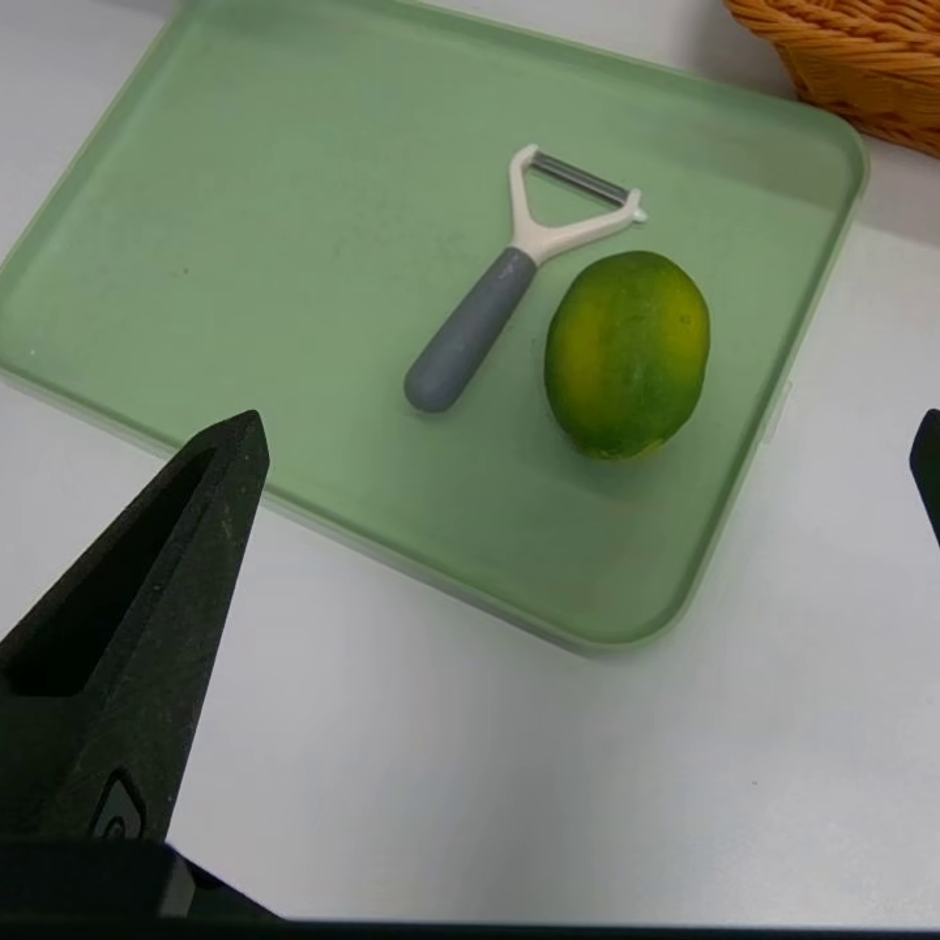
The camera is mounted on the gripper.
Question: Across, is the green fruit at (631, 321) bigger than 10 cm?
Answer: no

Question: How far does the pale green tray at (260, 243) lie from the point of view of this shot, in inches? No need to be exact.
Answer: 17

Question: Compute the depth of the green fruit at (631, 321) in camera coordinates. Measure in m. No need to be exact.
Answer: 0.31

